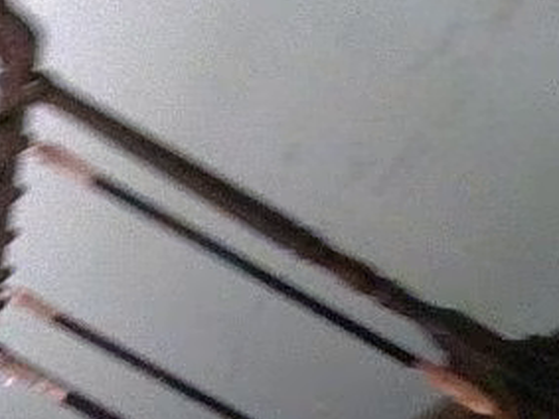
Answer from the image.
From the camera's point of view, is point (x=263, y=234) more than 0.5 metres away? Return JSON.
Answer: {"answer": false}
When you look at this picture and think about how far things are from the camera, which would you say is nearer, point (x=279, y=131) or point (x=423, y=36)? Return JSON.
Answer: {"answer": "point (x=423, y=36)"}
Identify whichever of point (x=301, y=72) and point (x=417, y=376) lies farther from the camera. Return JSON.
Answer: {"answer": "point (x=417, y=376)"}
